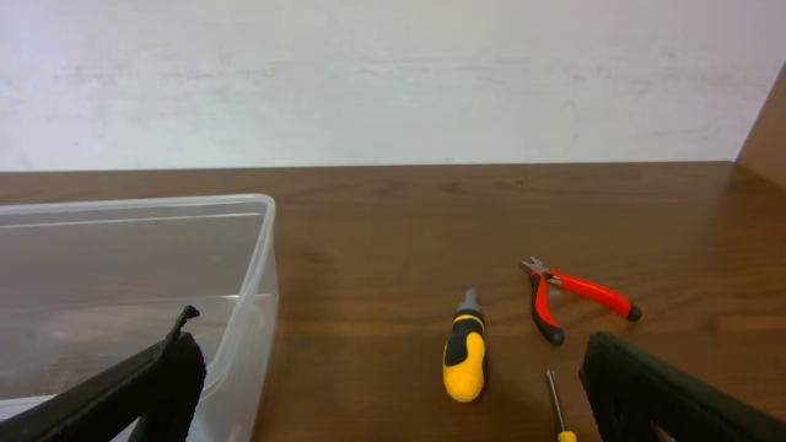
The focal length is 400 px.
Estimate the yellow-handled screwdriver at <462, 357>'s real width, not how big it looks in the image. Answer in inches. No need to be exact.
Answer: about 1 inch
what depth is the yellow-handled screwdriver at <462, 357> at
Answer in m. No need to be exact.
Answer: about 0.27 metres
